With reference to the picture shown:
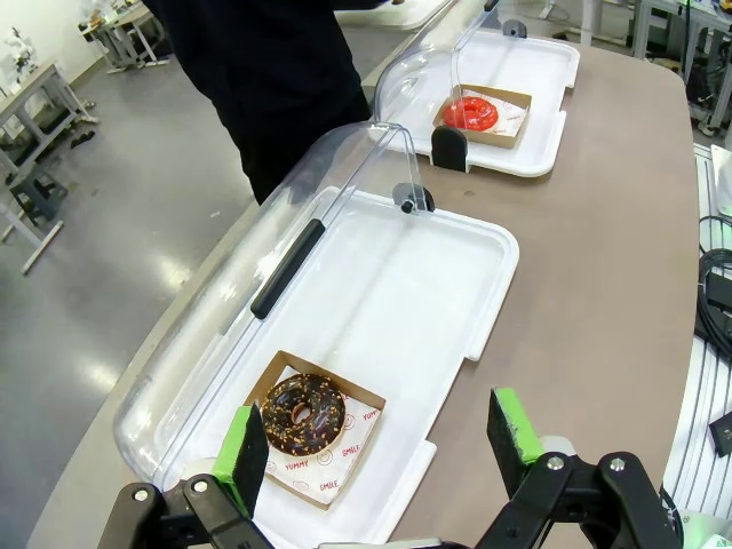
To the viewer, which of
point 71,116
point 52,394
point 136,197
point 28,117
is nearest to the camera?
point 52,394

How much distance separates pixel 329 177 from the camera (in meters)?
0.39

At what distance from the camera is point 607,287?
0.46 m

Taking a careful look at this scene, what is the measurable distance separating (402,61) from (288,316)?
39.2 centimetres

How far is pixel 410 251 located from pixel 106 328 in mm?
1886

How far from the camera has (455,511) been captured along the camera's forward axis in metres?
0.36

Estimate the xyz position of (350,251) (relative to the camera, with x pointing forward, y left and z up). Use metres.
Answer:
(0.558, 0.019, 0.040)

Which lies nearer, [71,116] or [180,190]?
[180,190]

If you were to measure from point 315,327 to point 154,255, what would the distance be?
185.4 centimetres

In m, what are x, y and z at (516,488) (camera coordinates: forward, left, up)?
(0.100, -0.042, -0.058)

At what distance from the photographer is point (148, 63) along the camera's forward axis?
3862 mm

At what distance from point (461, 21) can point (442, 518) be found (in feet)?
2.12

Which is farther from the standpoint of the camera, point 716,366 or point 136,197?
point 136,197

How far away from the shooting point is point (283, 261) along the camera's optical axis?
0.32 metres

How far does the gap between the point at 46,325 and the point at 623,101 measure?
2.78 m

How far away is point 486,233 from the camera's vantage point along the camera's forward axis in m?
0.51

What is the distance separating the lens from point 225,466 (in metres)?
0.10

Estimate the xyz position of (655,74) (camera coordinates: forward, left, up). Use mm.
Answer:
(672, -648, 456)

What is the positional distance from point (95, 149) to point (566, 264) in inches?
149.57

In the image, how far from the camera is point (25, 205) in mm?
2515

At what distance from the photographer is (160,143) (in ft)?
8.79

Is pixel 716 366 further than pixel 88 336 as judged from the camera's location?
No

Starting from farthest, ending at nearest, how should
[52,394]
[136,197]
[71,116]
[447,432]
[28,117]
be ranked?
1. [71,116]
2. [28,117]
3. [136,197]
4. [52,394]
5. [447,432]
